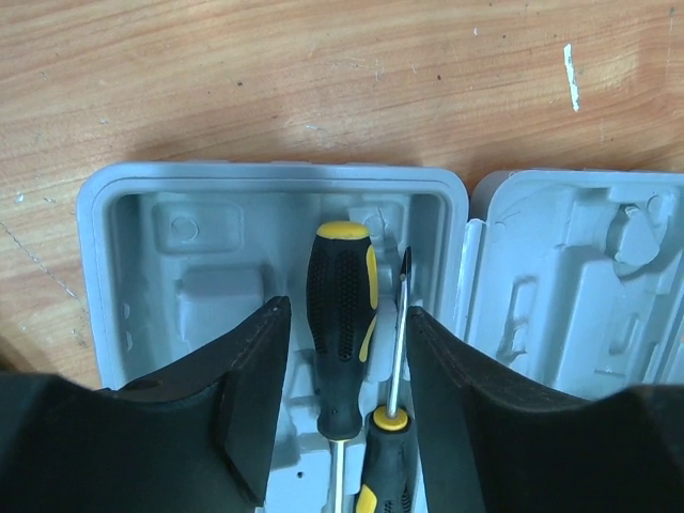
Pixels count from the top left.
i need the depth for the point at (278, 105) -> about 13.9 cm
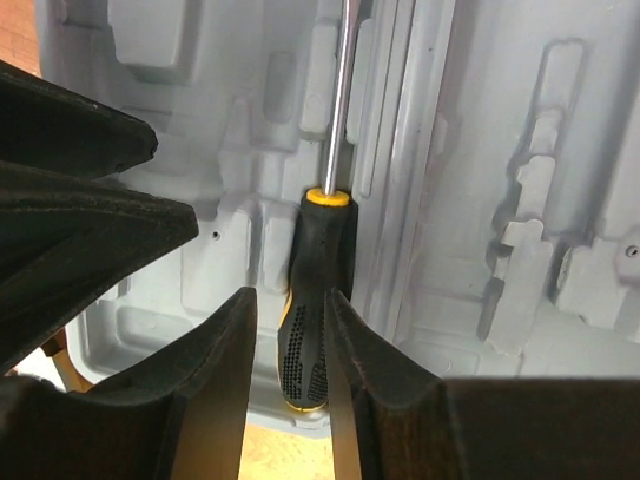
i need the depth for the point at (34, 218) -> about 10.4 cm
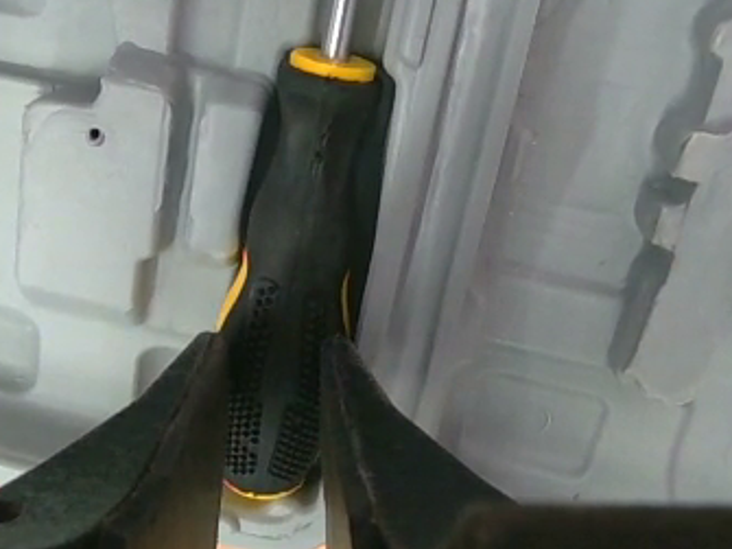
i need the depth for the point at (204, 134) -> about 13.9 cm
